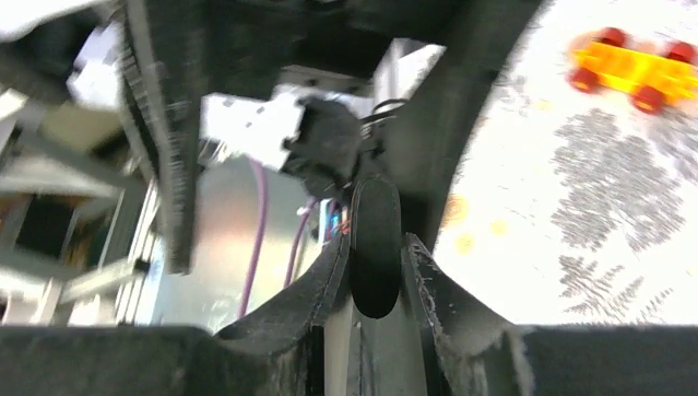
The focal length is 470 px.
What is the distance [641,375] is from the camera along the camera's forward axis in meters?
0.031

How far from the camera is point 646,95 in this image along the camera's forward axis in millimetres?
382

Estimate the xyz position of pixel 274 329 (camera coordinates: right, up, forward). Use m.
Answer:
(-0.011, -0.020, 0.075)

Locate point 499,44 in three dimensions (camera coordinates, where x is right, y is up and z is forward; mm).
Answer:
(54, 55, 166)

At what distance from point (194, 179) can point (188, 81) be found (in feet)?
0.097

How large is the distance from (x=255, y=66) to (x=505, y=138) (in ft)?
1.188

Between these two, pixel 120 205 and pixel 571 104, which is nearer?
pixel 571 104

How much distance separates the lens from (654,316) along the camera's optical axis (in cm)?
34.0

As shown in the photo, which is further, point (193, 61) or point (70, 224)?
point (70, 224)

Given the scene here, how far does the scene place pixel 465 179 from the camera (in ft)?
1.637

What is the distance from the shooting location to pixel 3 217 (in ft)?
8.785

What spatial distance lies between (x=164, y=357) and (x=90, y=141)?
3544 millimetres

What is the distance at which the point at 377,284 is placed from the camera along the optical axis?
0.124m

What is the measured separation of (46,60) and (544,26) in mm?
495

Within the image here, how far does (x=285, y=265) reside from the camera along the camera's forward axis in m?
0.616

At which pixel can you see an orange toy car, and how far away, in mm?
(634, 69), 404 mm

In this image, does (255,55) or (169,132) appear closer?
(169,132)

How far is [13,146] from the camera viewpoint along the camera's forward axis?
2.098 m
